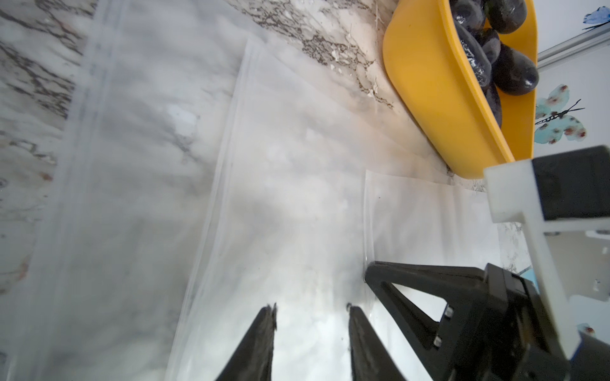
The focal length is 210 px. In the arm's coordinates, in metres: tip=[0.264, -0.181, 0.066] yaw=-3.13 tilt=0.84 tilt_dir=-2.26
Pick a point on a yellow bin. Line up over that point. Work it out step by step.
Yellow bin: at (430, 74)
Going straight down, the gripper lands at: (260, 288)
Offset right in the image ≈ 0.136 m
Offset up in the image ≈ 0.164 m
Image right, in the arm's axes = (cos(yaw), sin(yaw)) = (cos(-3.13), sin(-3.13)) = (-1.000, -0.012)
Image up, in the arm's axes = (-sin(yaw), cos(yaw)) = (0.012, -1.000)
Move = offset right * image right + offset up * image up = 0.136 * (-1.000, -0.012) + 0.164 * (0.012, -1.000) = (-0.134, -0.166) m
New position = tip + move = (0.264, -0.181) + (-0.134, -0.166) = (0.130, -0.347) m
Length of the move = sqrt((-0.134)^2 + (-0.166)^2) = 0.213 m
Already lined up (within 0.02 m)? 0.213 >= 0.02, so no
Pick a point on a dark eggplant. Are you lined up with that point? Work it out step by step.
Dark eggplant: at (515, 70)
Going straight down, the gripper lands at: (260, 288)
Offset right in the image ≈ 0.346 m
Offset up in the image ≈ 0.243 m
Image right, in the arm's axes = (cos(yaw), sin(yaw)) = (cos(-3.13), sin(-3.13)) = (-1.000, -0.012)
Image up, in the arm's axes = (-sin(yaw), cos(yaw)) = (0.012, -1.000)
Move = offset right * image right + offset up * image up = 0.346 * (-1.000, -0.012) + 0.243 * (0.012, -1.000) = (-0.343, -0.247) m
New position = tip + move = (0.264, -0.181) + (-0.343, -0.247) = (-0.079, -0.428) m
Length of the move = sqrt((-0.343)^2 + (-0.247)^2) = 0.423 m
Lined up (within 0.02 m)? 0.423 >= 0.02, so no
